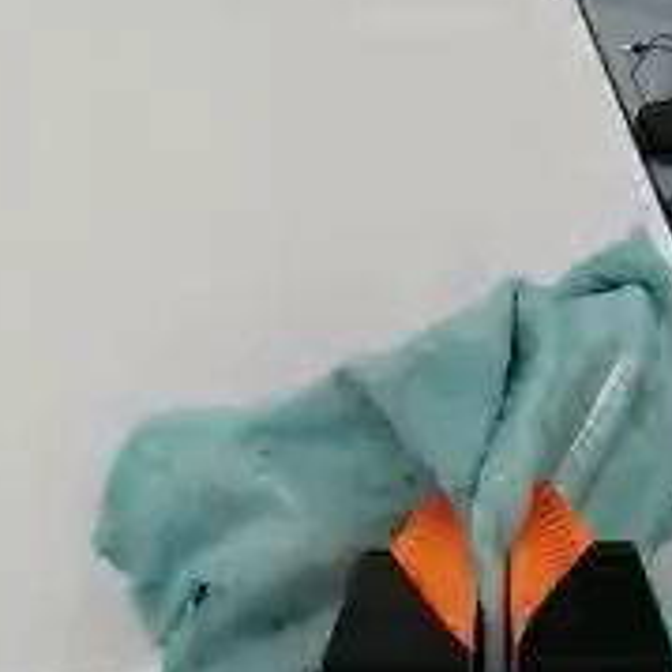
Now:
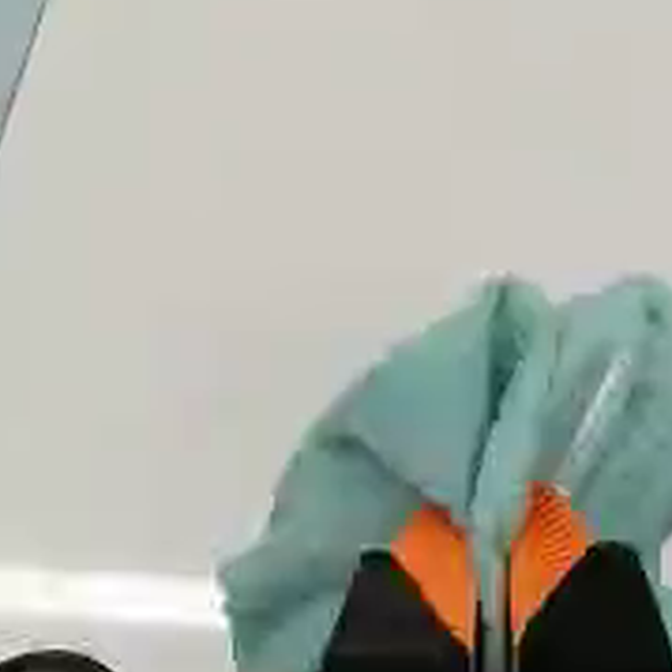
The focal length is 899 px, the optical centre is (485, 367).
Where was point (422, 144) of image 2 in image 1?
out of view
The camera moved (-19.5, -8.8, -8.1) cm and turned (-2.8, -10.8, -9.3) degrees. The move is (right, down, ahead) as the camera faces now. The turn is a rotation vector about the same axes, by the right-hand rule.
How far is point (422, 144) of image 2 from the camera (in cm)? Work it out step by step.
In image 1: out of view, so can't triangulate
Estimated depth: about 47.4 cm
